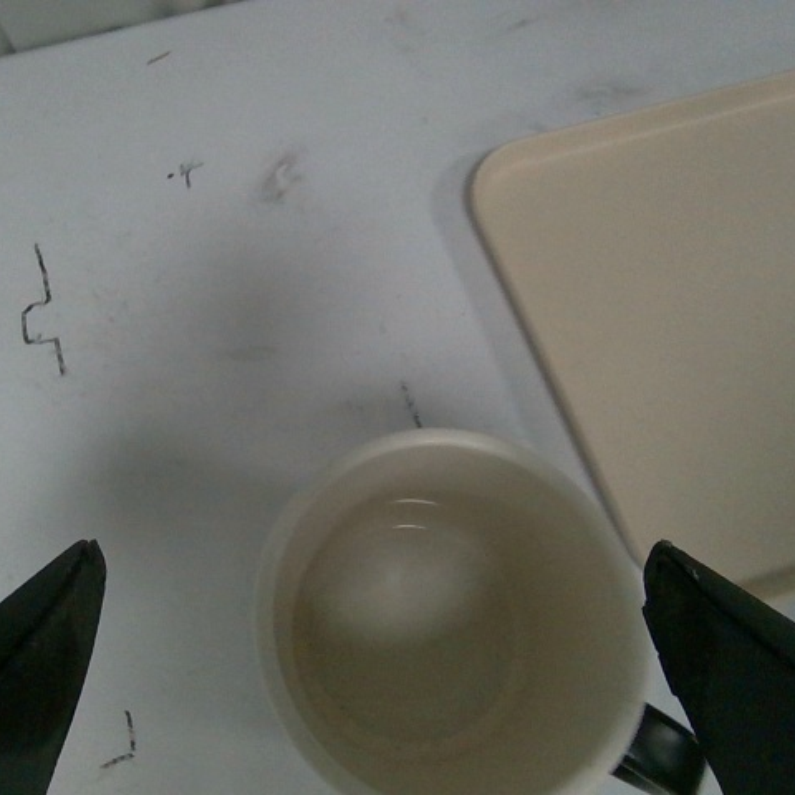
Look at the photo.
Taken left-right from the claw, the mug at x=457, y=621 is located 48 millimetres to the right.
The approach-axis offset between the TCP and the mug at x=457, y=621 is 88 millimetres.
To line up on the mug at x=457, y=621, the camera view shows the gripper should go down.
